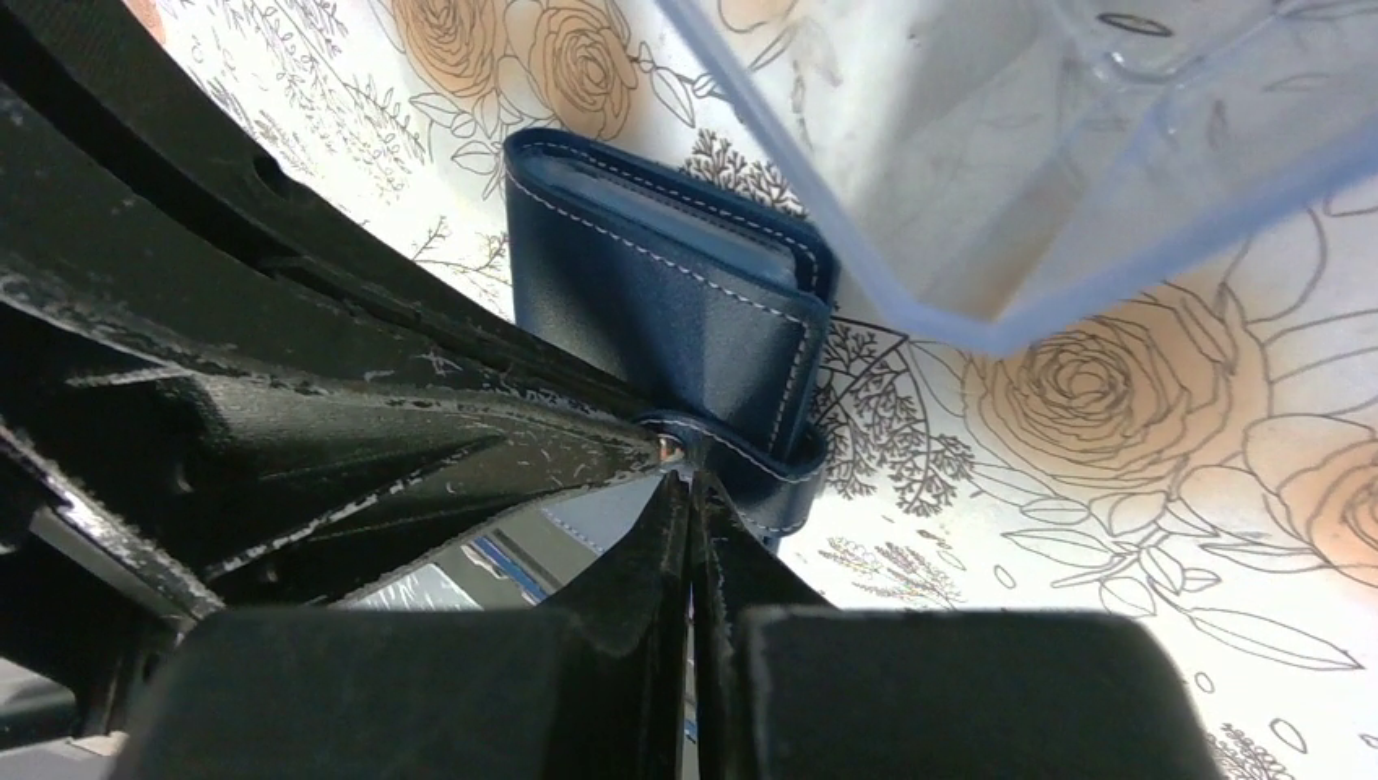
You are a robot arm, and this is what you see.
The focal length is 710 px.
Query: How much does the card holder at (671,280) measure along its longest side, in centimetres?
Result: 7.8 cm
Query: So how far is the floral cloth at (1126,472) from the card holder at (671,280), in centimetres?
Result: 8.0 cm
